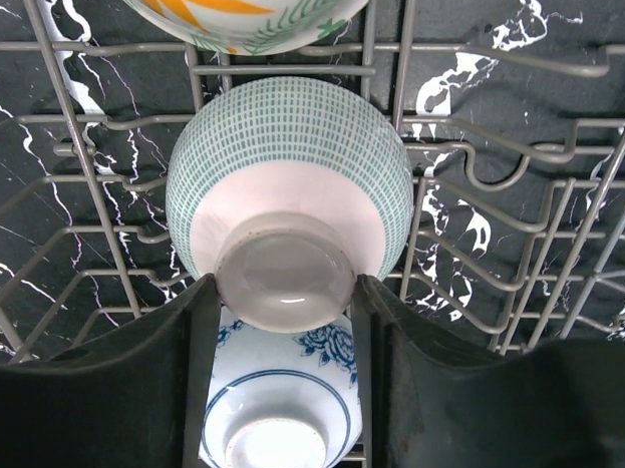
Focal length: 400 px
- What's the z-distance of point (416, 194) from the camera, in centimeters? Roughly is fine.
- about 19 centimeters
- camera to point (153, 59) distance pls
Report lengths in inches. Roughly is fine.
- about 6 inches
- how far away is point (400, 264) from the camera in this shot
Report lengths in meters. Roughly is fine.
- about 0.22 meters
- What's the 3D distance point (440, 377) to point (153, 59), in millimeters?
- about 160 millimeters
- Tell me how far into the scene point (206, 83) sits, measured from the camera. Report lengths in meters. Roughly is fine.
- about 0.17 meters
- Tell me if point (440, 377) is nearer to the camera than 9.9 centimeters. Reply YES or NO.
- YES
